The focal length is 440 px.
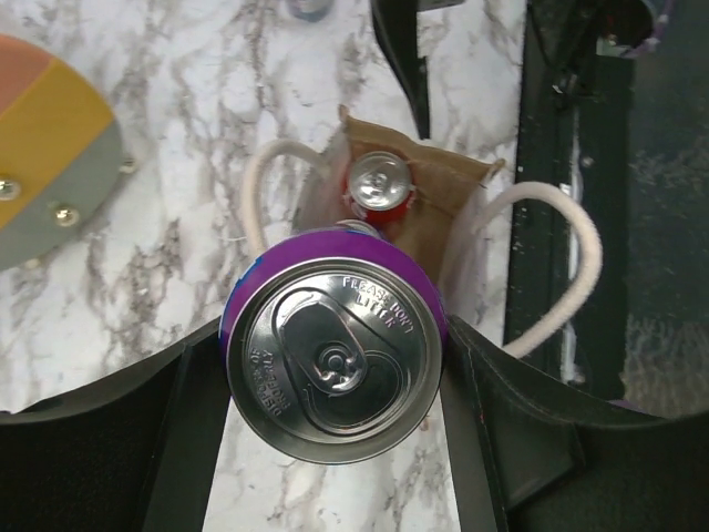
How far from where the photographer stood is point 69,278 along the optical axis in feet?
1.605

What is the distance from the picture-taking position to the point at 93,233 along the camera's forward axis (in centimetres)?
49.8

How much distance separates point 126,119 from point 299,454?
1.776 feet

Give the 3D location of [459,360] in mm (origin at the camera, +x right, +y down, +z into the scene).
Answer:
(28, 24, 120)

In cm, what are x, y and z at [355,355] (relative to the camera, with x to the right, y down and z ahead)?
(-0.1, 2.1, 10.8)

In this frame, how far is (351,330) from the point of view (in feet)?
0.357

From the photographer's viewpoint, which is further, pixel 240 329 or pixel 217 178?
pixel 217 178

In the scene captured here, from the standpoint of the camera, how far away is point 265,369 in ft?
0.357

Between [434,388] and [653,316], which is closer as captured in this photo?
[434,388]

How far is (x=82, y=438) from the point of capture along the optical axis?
0.065 metres

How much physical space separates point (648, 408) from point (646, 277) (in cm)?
13.7

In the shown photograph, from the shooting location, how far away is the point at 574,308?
0.235 metres

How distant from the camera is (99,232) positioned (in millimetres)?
498

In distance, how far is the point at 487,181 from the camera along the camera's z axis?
34.4 cm

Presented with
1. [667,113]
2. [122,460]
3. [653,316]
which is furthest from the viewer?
[667,113]

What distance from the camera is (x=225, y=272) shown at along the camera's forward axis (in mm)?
484

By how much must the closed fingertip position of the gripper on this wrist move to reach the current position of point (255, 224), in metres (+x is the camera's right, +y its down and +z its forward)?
(-0.047, -0.043, 0.080)

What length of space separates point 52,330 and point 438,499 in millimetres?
455

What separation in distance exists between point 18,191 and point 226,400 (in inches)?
14.44

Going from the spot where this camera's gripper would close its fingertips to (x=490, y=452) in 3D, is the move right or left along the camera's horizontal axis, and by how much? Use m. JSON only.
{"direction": "right", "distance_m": 0.036}

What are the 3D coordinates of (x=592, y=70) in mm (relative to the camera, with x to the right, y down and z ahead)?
(275, -237, 506)

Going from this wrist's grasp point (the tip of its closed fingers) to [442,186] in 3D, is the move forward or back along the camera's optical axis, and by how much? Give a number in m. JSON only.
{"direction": "forward", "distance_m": 0.250}

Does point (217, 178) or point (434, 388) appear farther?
point (217, 178)

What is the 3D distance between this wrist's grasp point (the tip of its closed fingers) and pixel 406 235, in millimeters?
341

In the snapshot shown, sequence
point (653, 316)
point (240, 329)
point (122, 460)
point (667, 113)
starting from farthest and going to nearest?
point (667, 113) → point (653, 316) → point (240, 329) → point (122, 460)

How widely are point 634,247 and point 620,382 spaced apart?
5.77 inches

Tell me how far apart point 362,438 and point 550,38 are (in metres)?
0.253
